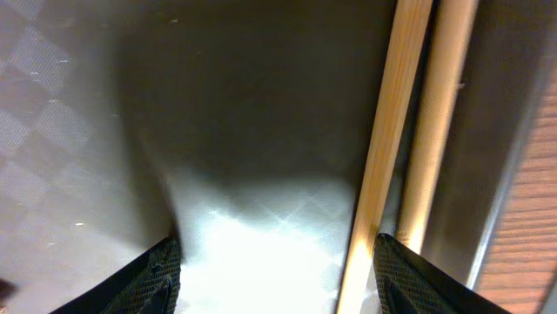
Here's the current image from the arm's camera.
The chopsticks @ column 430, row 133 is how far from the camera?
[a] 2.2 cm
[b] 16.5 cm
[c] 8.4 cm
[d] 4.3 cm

c

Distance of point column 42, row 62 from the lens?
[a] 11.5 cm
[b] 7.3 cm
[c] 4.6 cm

b

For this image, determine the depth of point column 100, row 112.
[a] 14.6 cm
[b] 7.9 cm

b

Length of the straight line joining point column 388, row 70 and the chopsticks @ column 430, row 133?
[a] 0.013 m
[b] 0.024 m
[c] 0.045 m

b

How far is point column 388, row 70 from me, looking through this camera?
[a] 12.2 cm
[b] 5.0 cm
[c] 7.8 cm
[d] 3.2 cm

c

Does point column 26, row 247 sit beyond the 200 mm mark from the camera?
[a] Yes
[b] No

b

